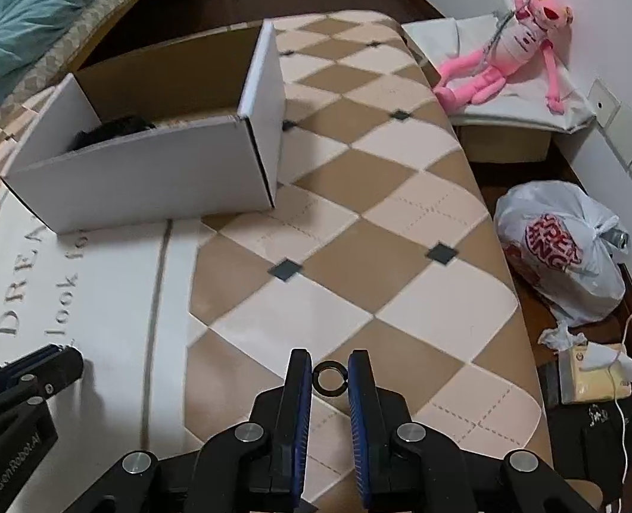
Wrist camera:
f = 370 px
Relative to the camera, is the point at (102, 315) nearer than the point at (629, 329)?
Yes.
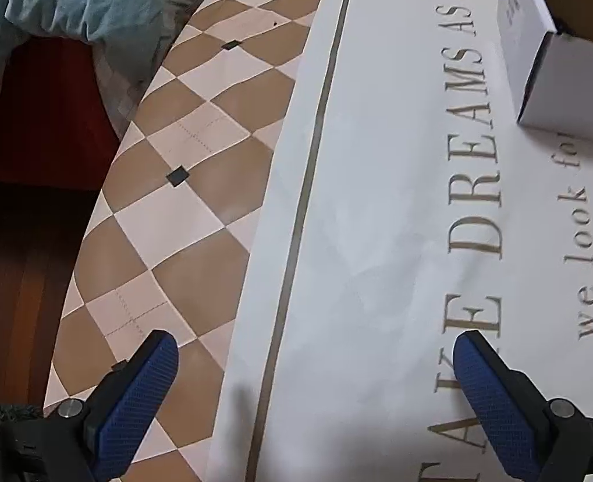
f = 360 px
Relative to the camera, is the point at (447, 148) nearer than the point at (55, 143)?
Yes.
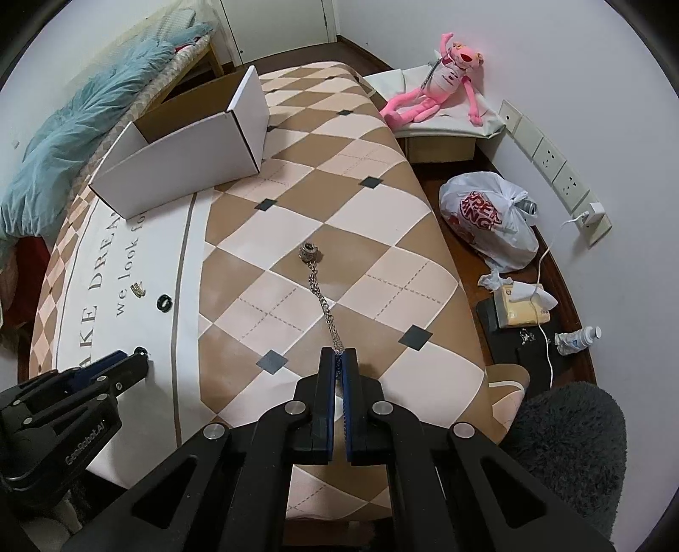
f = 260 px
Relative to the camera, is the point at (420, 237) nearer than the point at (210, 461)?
No.
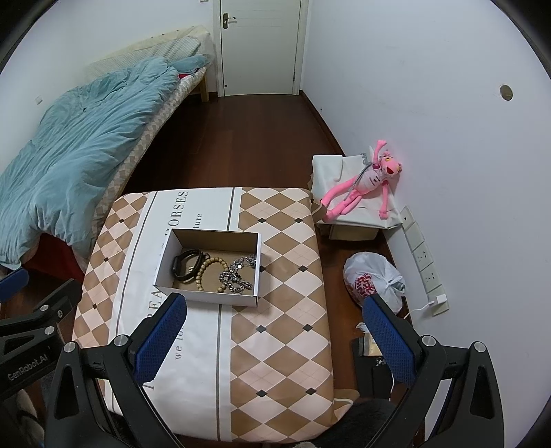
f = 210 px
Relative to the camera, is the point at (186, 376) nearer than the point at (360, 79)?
Yes.
